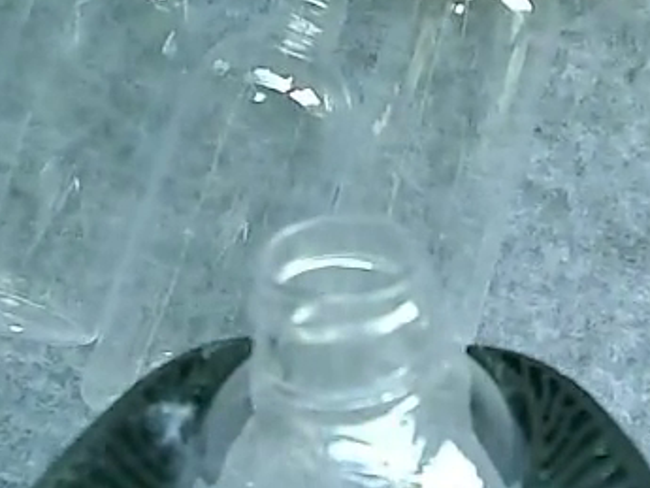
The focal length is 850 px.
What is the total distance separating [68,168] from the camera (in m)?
0.226

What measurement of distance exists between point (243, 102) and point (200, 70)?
0.014 meters

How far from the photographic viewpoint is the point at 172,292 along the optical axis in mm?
228

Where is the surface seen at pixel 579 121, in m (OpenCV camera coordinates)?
(0.070, -0.034, 0.229)

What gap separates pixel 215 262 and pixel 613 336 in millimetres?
111

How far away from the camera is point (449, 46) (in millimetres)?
227

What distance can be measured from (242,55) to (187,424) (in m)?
0.141

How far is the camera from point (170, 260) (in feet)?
0.747

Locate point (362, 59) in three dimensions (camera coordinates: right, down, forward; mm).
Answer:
(10, -50, 226)

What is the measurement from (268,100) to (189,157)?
26 mm

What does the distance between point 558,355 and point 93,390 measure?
125 millimetres

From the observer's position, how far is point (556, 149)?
229 mm

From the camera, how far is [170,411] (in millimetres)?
105

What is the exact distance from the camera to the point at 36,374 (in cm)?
22.8

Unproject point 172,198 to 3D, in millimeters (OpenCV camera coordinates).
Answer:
(-40, -12, 227)

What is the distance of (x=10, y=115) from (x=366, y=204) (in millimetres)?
94

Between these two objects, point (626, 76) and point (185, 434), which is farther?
point (626, 76)

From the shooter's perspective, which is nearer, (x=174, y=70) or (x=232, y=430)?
(x=232, y=430)

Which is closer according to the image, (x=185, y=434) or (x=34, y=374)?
(x=185, y=434)

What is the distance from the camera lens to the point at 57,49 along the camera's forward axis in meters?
0.224

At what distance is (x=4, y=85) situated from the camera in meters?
0.224
